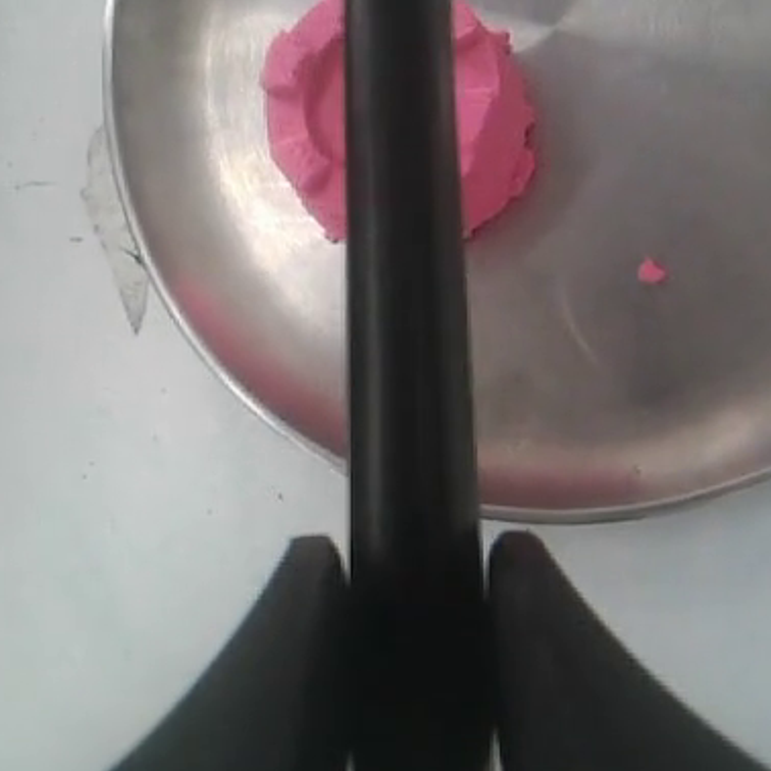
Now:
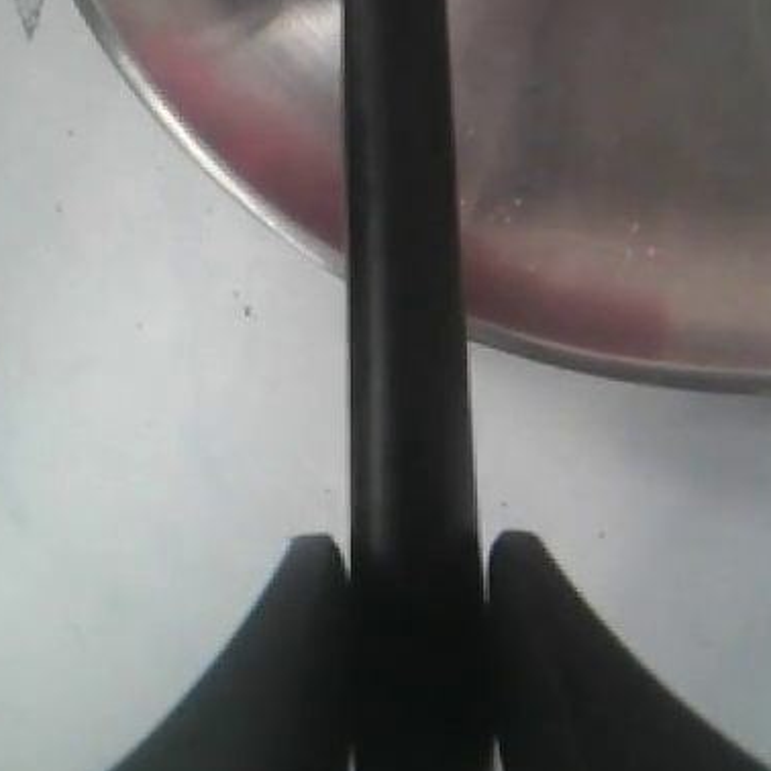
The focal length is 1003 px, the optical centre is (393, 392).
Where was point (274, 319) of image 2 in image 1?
[299, 501]
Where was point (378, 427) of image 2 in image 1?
moved
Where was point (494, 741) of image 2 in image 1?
on the gripper
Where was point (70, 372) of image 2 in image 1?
[163, 547]
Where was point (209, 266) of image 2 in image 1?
[255, 470]
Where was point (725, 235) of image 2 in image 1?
[560, 436]
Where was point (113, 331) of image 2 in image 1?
[192, 517]
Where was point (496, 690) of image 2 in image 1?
on the gripper
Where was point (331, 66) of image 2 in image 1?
[327, 347]
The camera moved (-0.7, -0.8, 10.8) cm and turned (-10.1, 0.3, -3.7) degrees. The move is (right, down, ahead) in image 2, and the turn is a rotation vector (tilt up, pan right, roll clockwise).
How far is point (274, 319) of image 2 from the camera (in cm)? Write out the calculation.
In image 1: (299, 501)
Lens distortion: small
Without the rotation = (299, 501) rotated by (10.1, -0.3, 3.7) degrees = (293, 317)
Disparity in x = 293 - 274 = 19 px
Pixels from centre = 293 - 393 = -100 px
Depth = (focal length * move right - pixels from centre * move ahead) / disparity = (1003 * (-0.7) - (-100) * 10.8) / 19 = (-702.1 - (-1080)) / 19 = 377.9 / 19 = 19.9 cm
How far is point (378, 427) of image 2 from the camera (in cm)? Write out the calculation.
In image 1: it moved, so can't triangulate
Depth: about 11.0 cm
